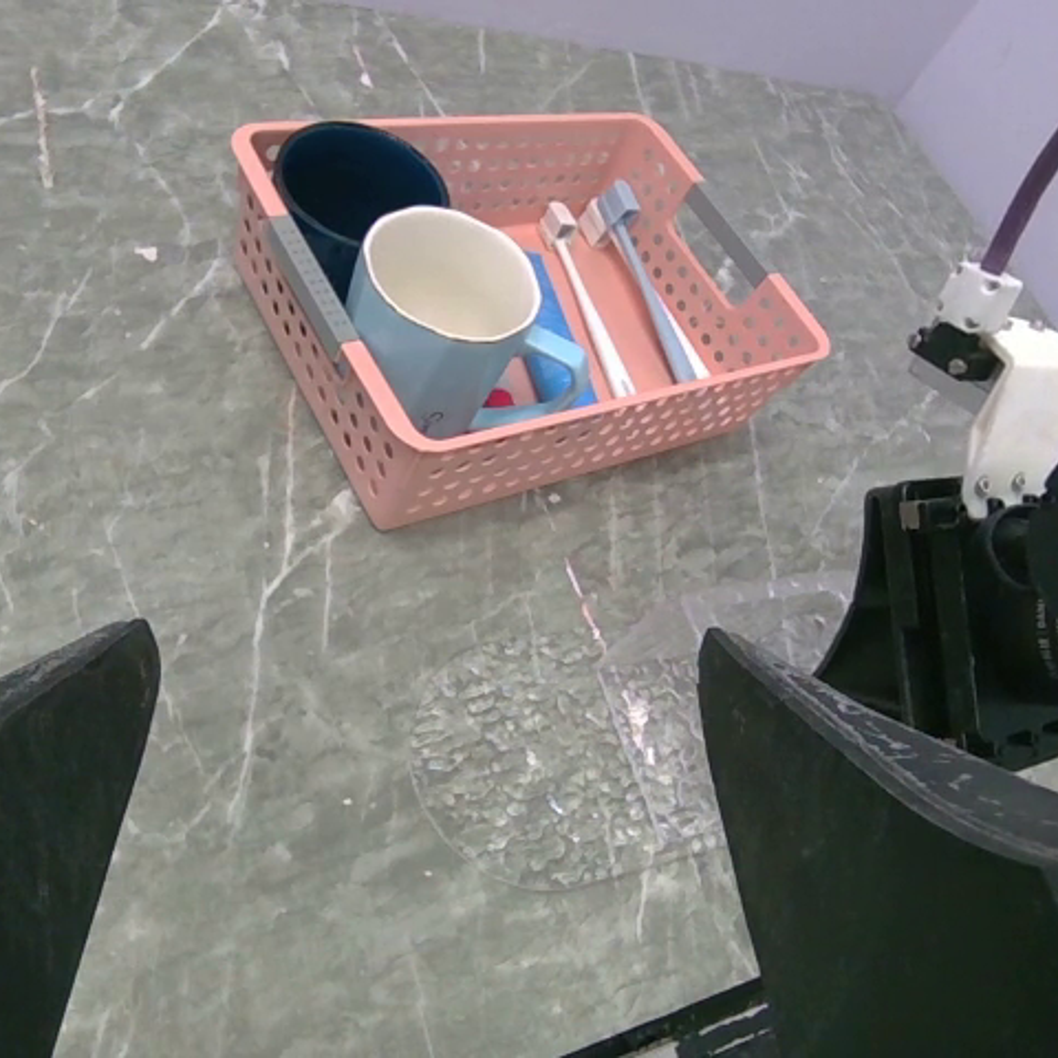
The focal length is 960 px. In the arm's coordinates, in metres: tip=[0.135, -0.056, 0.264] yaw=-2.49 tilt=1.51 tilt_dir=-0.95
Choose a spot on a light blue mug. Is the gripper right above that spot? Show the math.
Light blue mug: pixel (452, 298)
Where the gripper would land: (189, 961)
Offset right in the image ≈ 0.062 m
Offset up in the image ≈ 0.282 m
Image right, in the arm's axes = (cos(yaw), sin(yaw)) = (cos(-2.49), sin(-2.49)) = (-0.795, -0.606)
Image up, in the arm's axes = (-sin(yaw), cos(yaw)) = (0.606, -0.795)
Move = offset right × image right + offset up × image up = 0.062 × (-0.795, -0.606) + 0.282 × (0.606, -0.795) = (0.122, -0.262) m
New position = tip + move = (0.135, -0.056) + (0.122, -0.262) = (0.257, -0.318) m
Distance to move = √(0.122² + (-0.262)²) = 0.289 m
Lined up (within 0.02 m)? 0.289 ≥ 0.02, so no
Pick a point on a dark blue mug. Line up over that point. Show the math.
Dark blue mug: pixel (351, 177)
Where the gripper would land: (189, 961)
Offset right in the image ≈ 0.009 m
Offset up in the image ≈ 0.377 m
Image right, in the arm's axes = (cos(yaw), sin(yaw)) = (cos(-2.49), sin(-2.49)) = (-0.795, -0.606)
Image up, in the arm's axes = (-sin(yaw), cos(yaw)) = (0.606, -0.795)
Move = offset right × image right + offset up × image up = 0.009 × (-0.795, -0.606) + 0.377 × (0.606, -0.795) = (0.221, -0.305) m
New position = tip + move = (0.135, -0.056) + (0.221, -0.305) = (0.356, -0.361) m
Distance to move = √(0.221² + (-0.305)²) = 0.377 m
Lined up before moving (within 0.02 m)? 0.377 ≥ 0.02, so no
